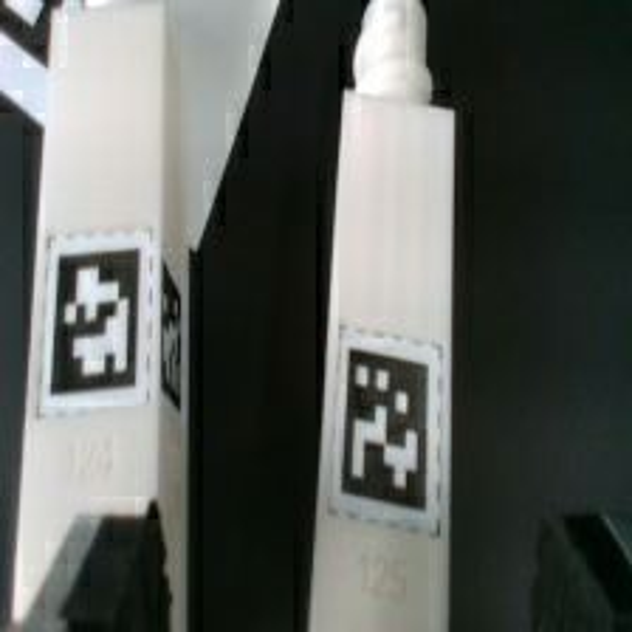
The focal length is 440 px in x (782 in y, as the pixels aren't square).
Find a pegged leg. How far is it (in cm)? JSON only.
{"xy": [396, 311], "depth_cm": 11.3}
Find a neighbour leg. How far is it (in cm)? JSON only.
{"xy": [100, 283], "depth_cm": 11.0}
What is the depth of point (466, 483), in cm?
13.6
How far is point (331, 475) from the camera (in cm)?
10.5
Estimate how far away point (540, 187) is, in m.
0.154
